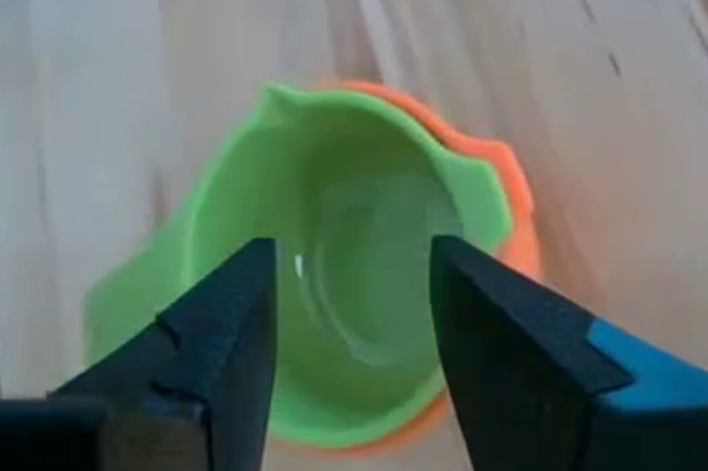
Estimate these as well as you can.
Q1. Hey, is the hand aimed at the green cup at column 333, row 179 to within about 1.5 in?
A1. yes

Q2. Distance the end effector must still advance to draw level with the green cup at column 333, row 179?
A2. 0.078 m

